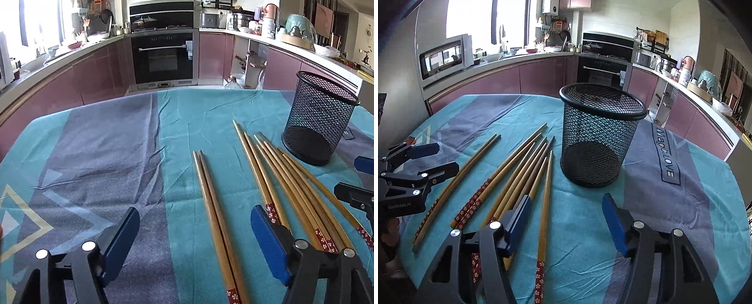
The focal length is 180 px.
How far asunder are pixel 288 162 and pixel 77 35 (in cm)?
211.9

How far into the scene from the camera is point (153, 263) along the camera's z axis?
0.104m

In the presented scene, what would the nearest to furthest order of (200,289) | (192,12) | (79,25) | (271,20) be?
(200,289)
(271,20)
(79,25)
(192,12)

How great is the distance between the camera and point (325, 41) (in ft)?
6.846

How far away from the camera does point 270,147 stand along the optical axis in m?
0.192

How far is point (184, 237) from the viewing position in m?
0.120

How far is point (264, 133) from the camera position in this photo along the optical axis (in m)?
0.218

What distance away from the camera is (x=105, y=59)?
3.995 feet

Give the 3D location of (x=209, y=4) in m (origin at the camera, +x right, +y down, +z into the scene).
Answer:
(0.268, -1.987, 1.834)

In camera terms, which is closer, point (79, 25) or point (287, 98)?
point (287, 98)

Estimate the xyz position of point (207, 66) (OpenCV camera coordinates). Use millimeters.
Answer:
(244, -1034, 2019)

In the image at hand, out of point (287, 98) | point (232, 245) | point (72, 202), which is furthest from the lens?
point (287, 98)

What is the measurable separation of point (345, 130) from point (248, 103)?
0.192 m

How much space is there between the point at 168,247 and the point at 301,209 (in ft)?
0.372

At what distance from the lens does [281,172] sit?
161 millimetres

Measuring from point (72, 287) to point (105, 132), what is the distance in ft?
0.615

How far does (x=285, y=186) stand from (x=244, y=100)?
0.182m

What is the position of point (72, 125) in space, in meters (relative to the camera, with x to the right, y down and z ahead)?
(-0.178, -0.043, 0.239)

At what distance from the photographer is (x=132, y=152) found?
0.192 m

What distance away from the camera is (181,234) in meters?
0.122

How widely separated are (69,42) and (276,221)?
7.080 feet

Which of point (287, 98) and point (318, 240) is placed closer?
point (318, 240)

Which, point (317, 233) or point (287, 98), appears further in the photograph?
point (287, 98)
